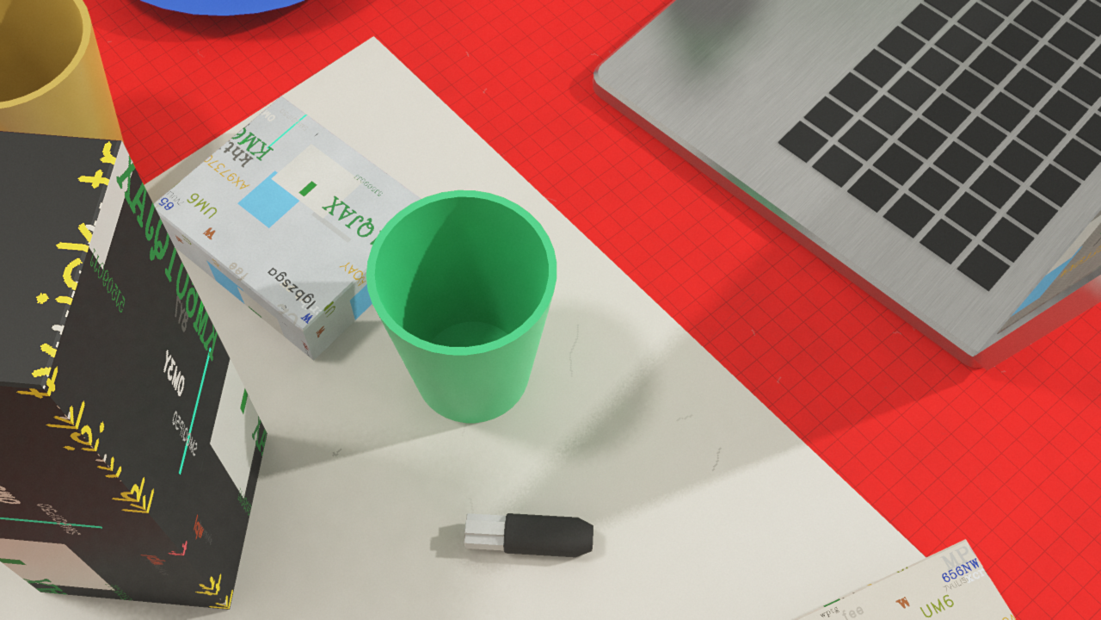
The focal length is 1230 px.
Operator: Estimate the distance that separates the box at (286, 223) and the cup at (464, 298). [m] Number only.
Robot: 0.080
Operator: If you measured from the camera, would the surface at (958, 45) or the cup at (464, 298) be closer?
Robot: cup at (464, 298)
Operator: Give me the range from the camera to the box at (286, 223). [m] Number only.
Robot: 0.506
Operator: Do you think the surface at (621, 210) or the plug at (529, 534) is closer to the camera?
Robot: plug at (529, 534)
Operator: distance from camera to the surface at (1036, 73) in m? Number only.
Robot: 0.568
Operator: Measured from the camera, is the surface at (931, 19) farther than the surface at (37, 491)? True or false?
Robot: true
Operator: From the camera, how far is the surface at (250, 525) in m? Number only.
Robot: 0.473
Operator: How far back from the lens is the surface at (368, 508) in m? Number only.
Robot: 0.477
